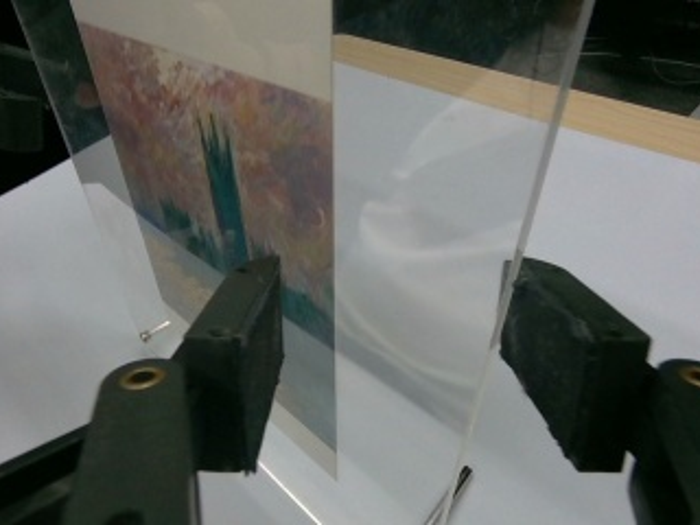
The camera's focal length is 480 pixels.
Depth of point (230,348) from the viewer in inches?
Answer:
approx. 2.8 inches
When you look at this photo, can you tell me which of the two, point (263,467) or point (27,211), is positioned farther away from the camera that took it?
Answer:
point (27,211)
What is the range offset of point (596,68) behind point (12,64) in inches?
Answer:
approx. 58.6 inches
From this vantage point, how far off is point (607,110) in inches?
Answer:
approx. 18.7 inches
